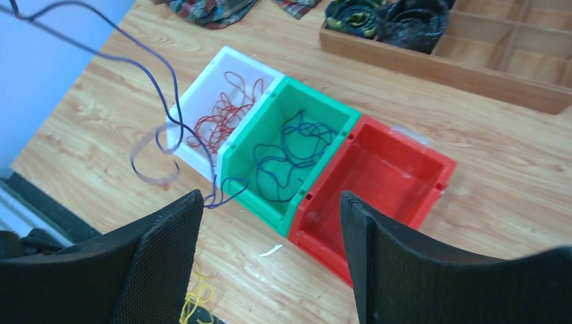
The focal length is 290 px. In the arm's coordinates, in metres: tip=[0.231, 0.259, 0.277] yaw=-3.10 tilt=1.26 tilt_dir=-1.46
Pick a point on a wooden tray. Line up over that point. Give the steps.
Wooden tray: pixel (499, 57)
Spot straight below the gripper: (318, 245)
Gap right in the picture ≈ 0.269 m
Gap up in the picture ≈ 0.254 m
Picture right, in the arm's axes = (cos(yaw), sin(yaw)) = (cos(-3.10), sin(-3.10)) = (-0.999, -0.042)
Picture up, in the arm's axes = (-sin(yaw), cos(yaw)) = (0.042, -0.999)
Move = gap right × picture right + gap up × picture up = 0.269 × (-0.999, -0.042) + 0.254 × (0.042, -0.999) = (-0.258, -0.265) m
New position = tip + move = (0.231, 0.259) + (-0.258, -0.265) = (-0.027, -0.006) m
Length of the move = √((-0.258)² + (-0.265)²) = 0.370 m
Already lined up (within 0.02 m)? 0.370 ≥ 0.02, so no
